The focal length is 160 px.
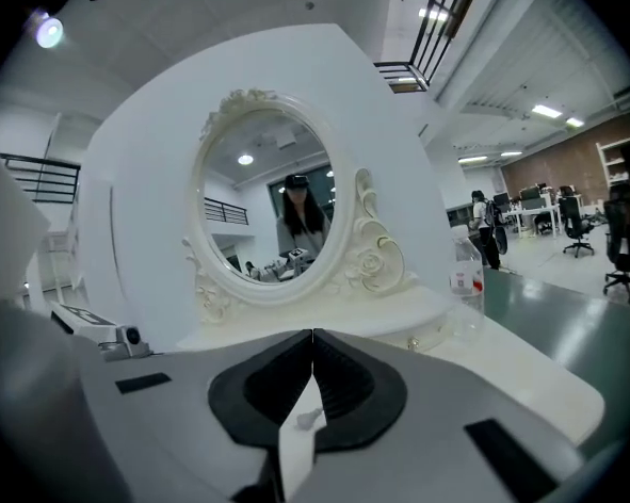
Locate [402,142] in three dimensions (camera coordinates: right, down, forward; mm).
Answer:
(245, -305, 368)

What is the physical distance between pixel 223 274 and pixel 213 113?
55.2cm

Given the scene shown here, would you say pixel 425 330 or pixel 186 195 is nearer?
pixel 425 330

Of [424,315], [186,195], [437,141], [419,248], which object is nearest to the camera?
[424,315]

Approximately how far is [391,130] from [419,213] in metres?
0.249

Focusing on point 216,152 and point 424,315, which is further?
point 216,152

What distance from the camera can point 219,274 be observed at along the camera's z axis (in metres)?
0.455

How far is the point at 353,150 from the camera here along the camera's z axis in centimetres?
36.6

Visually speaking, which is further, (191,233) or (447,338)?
(191,233)

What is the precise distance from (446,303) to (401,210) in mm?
236

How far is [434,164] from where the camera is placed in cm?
248.9

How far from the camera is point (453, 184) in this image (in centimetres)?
247.3

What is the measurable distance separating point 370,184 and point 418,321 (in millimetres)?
315

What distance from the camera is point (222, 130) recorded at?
1.434 ft

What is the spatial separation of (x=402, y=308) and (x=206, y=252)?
571 millimetres

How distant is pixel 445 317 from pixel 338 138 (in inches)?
19.01

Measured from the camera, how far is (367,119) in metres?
0.366

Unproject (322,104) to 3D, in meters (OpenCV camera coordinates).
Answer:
(0.022, -0.418, 0.365)

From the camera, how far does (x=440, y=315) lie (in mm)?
252

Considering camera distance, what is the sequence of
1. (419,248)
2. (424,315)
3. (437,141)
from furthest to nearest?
(437,141) > (419,248) > (424,315)

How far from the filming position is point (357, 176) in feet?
1.185

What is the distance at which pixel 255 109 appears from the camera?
41.2 centimetres

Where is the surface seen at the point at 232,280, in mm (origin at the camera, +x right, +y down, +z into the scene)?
(-247, 89, 450)
